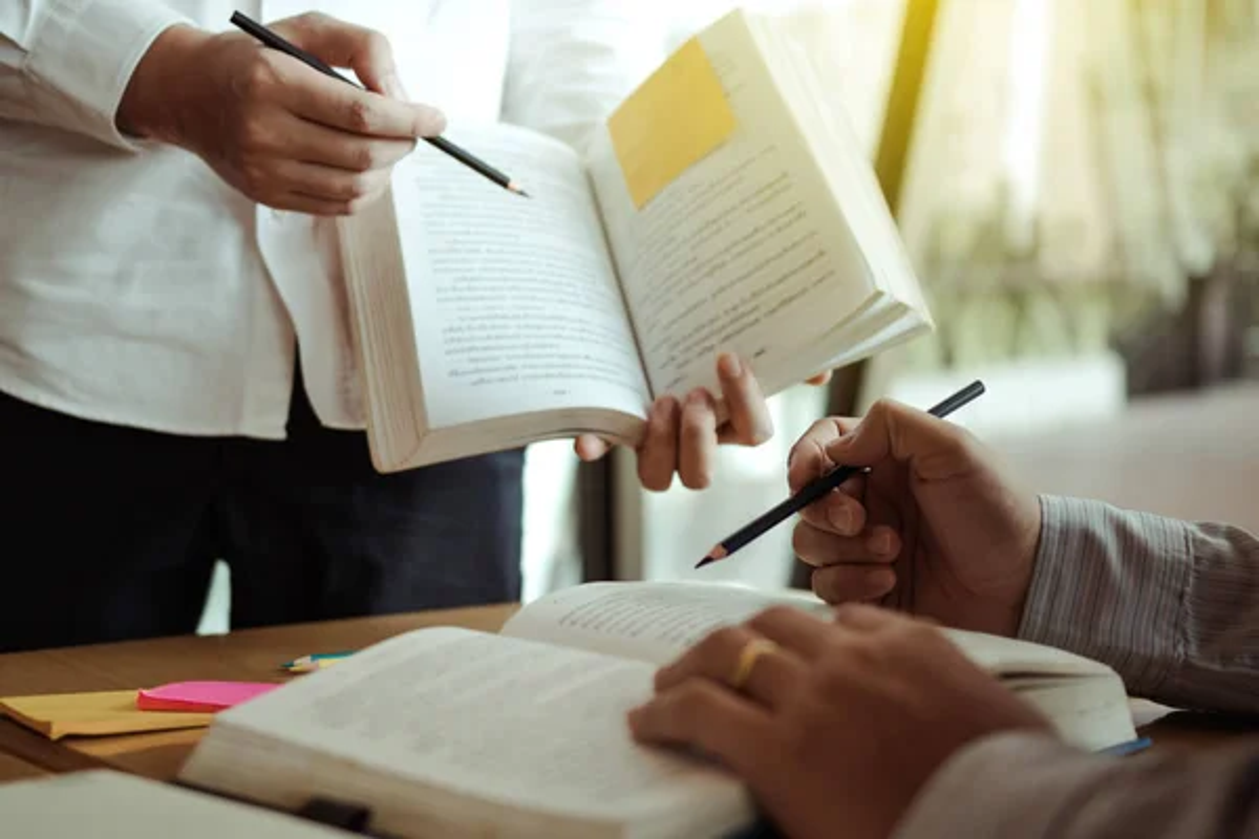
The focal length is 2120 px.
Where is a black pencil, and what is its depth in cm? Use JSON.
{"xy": [338, 76], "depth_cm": 100.4}
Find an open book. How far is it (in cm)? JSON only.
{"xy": [626, 259], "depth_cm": 112.7}
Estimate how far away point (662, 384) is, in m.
1.088
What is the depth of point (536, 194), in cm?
111.8
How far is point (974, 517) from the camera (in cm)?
93.6
